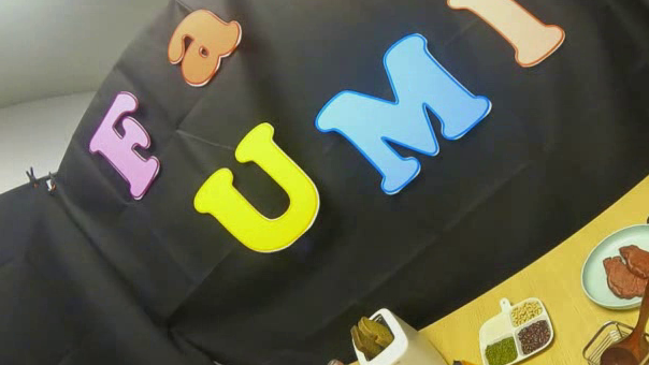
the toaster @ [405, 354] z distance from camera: 57.4 centimetres
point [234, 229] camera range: 93.5 centimetres
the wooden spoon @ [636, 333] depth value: 25.3 centimetres
